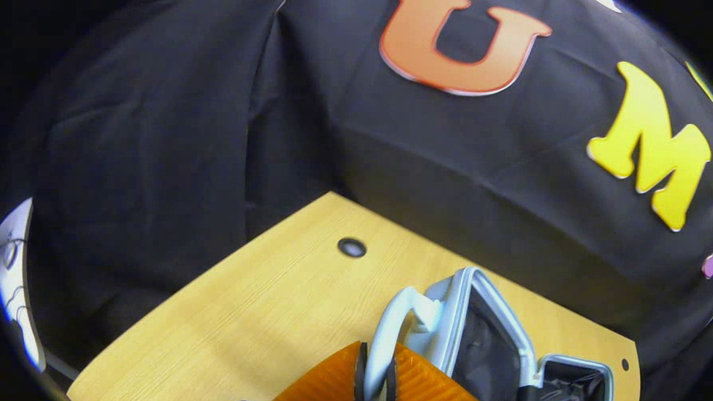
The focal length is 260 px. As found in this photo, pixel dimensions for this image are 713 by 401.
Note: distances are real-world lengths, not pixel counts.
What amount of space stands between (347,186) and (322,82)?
256mm

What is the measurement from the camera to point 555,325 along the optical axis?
0.341 meters

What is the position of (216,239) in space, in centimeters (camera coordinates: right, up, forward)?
(-36.6, -10.0, 58.1)

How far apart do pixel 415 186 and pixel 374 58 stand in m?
0.304

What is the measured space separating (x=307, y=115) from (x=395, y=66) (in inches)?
8.33

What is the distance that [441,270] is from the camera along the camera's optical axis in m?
0.424

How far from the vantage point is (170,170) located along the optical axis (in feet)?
1.394

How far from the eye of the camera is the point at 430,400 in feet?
0.201

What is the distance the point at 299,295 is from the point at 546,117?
0.498m

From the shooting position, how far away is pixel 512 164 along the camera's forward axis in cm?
37.7

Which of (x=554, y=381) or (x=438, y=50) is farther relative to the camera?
(x=438, y=50)

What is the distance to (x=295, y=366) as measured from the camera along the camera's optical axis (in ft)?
0.683

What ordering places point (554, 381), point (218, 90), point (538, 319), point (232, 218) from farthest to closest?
1. point (232, 218)
2. point (218, 90)
3. point (538, 319)
4. point (554, 381)

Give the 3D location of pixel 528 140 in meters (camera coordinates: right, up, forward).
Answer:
(0.285, 0.129, 0.351)

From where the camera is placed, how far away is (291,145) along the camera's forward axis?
0.553 m

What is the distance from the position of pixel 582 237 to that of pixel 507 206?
0.175 meters

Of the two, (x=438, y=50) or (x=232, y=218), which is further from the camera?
(x=232, y=218)

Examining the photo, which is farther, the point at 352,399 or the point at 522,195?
the point at 522,195

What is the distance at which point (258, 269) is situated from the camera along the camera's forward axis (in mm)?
318

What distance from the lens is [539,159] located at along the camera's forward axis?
350 mm

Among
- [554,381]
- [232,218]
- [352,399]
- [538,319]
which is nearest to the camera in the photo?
[352,399]

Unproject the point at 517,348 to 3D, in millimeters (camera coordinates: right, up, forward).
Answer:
(170, -174, 185)

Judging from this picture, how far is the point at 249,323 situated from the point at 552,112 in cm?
56.8
